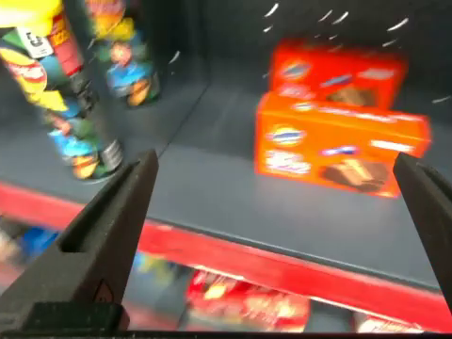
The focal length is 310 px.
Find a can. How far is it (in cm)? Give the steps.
Pixel: (121, 43)
Edges: (98, 57), (145, 40)
Apparent size = sqrt((145 - 98)^2 + (57 - 40)^2) = 50 px
Real size ≈ 6.9 cm
Distance = focal length * real size / apparent size = 310 * 6.9 / 50 = 42.8 cm
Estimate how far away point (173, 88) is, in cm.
51.4
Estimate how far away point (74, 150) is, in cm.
34.4
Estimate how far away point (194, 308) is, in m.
0.654
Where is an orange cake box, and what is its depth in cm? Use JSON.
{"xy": [330, 144], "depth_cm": 32.8}
